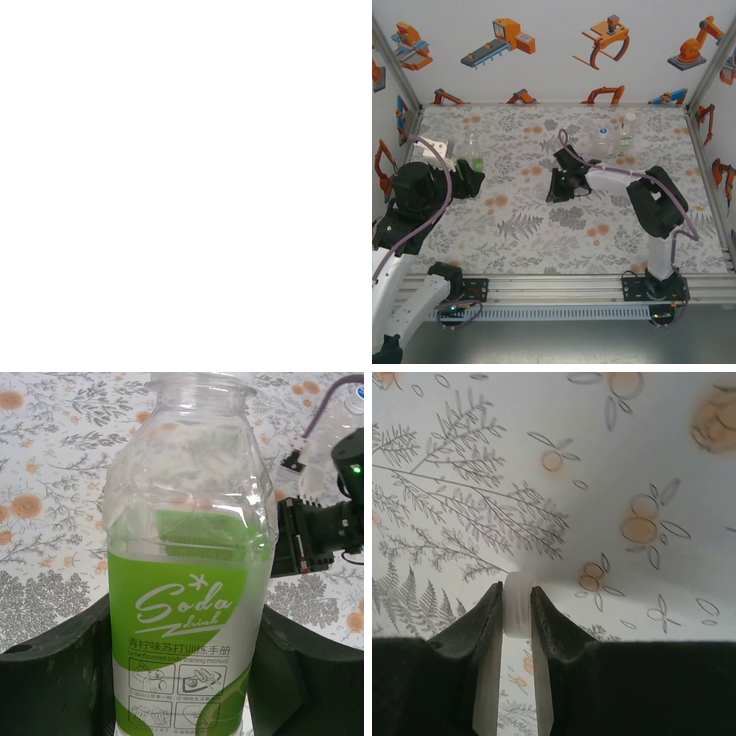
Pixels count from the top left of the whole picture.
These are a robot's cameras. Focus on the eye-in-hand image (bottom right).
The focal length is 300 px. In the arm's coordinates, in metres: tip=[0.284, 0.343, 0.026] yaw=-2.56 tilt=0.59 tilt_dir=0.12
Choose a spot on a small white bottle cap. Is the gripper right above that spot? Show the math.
Small white bottle cap: pixel (518, 608)
Spot straight below the gripper: (517, 590)
Error right in the picture ~ 0.006 m
Error up in the picture ~ -0.002 m
Picture right, in the arm's axes = (cos(yaw), sin(yaw)) = (cos(-2.56), sin(-2.56)) = (-0.836, -0.549)
Picture up, in the arm's axes = (-sin(yaw), cos(yaw)) = (0.549, -0.836)
Move = error right * picture right + error up * picture up = 0.006 * (-0.836, -0.549) + (-0.002) * (0.549, -0.836) = (-0.006, -0.002) m
New position = tip + move = (0.284, 0.343) + (-0.006, -0.002) = (0.278, 0.341) m
Distance to move = sqrt((-0.006)**2 + (-0.002)**2) = 0.006 m
Lined up (within 0.02 m)? 0.006 < 0.02, so yes
